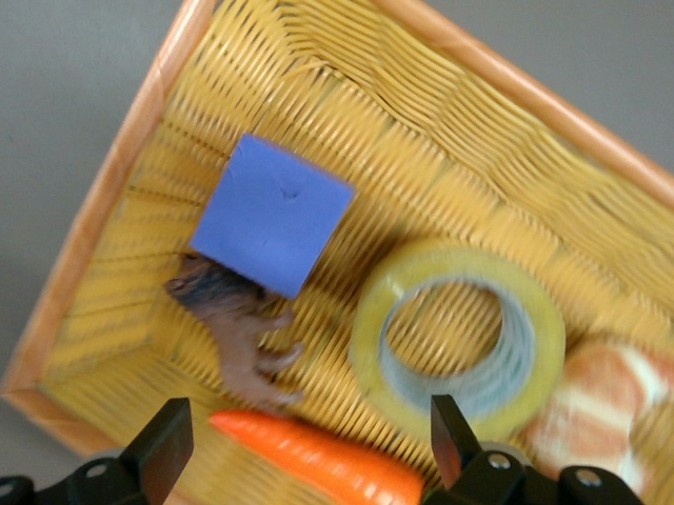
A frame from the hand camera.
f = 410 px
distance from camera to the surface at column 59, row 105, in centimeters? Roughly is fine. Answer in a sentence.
The surface at column 59, row 105 has a depth from the camera of 26 cm.
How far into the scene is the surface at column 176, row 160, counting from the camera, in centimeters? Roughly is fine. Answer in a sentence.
From the viewpoint of this photo, the surface at column 176, row 160 is 21 cm away.
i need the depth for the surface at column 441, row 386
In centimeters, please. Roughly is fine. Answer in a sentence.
From where the picture was taken, the surface at column 441, row 386 is about 25 cm away.
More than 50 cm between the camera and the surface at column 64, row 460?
No.
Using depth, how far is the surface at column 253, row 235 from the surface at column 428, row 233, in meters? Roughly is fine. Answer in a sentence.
The distance separating the surface at column 253, row 235 and the surface at column 428, row 233 is roughly 0.11 m.
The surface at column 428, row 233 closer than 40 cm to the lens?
Yes.
